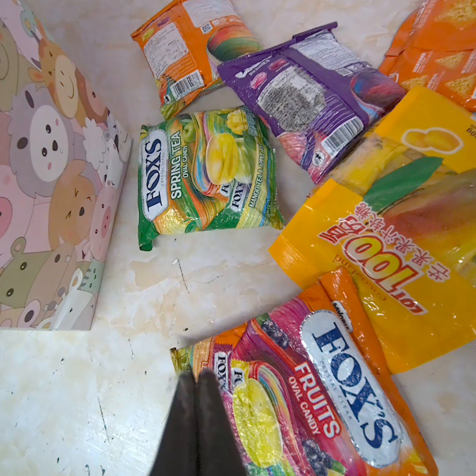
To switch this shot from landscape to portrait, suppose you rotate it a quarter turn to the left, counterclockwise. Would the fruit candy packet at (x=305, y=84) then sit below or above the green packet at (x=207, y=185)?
Above.
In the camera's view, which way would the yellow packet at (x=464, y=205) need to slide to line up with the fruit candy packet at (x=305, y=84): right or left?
Left.
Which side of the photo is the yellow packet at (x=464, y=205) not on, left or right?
Left.
